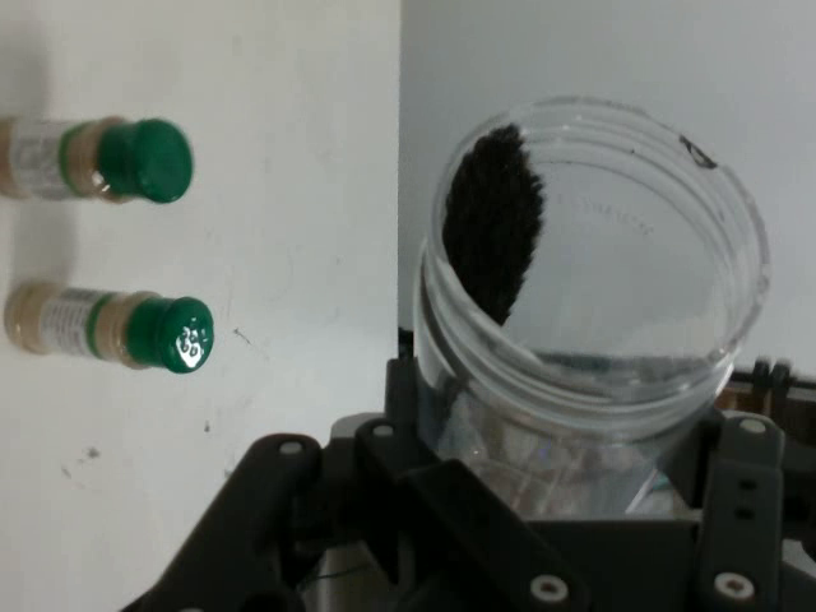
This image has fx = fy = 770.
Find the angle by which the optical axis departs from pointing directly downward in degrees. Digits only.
65
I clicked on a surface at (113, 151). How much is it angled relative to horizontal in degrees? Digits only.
90
